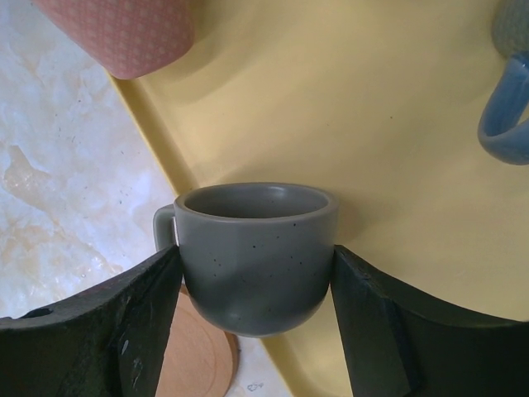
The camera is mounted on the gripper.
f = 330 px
Seen from the wrist camera, if a straight sideways move brings the gripper against the blue handle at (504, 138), which side of the blue handle, right or left, stays untouched? Return JSON.
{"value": "right"}

Is the pixel column number of the pink cup at (135, 37) lower than that of the image's centre column? Return JSON.
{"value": "yes"}

Would at least one of these be false in the camera view: 'the blue handle is left of the gripper', 'the gripper is right of the blue handle'? Return JSON.
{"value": "yes"}

Suppose the picture is rotated 270 degrees clockwise. Is the yellow tray at (353, 98) then in the top or bottom half? Return JSON.
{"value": "top"}

If I rotate the picture 270 degrees clockwise, is the gripper above or below the pink cup at (135, 37)? Return JSON.
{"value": "above"}

Splitting the image down the middle and listing items per half, on which half's list, left or right, does the yellow tray at (353, 98) appear? Return JSON.
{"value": "right"}

